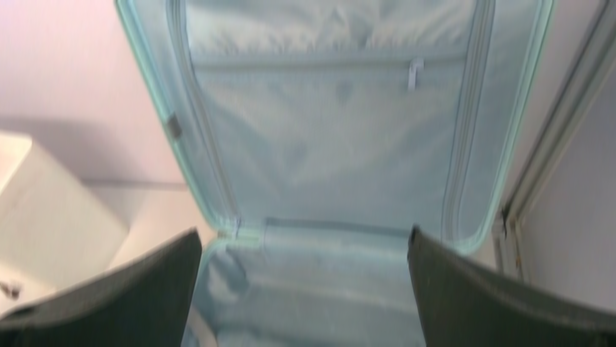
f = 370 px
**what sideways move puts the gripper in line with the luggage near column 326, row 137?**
1.1 in to the right

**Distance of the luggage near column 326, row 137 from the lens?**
approximately 18.0 in

